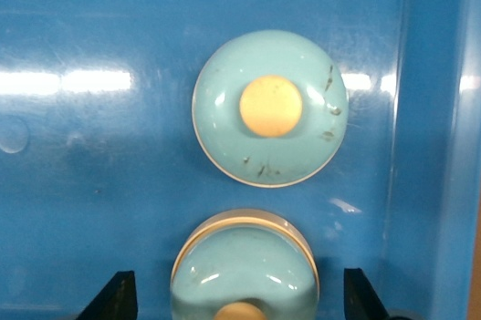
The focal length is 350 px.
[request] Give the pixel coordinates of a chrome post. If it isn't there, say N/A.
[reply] N/A
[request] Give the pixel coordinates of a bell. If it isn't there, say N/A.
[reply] <270, 108>
